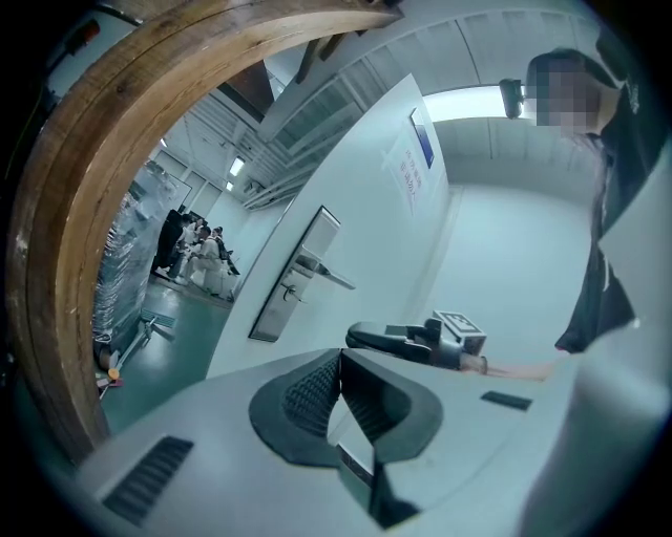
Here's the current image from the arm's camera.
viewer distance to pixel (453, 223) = 0.956 m
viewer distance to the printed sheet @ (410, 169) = 0.545 m
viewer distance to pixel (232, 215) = 4.137 m
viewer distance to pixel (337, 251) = 0.408 m
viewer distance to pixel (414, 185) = 0.596 m
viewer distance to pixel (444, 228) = 0.982 m
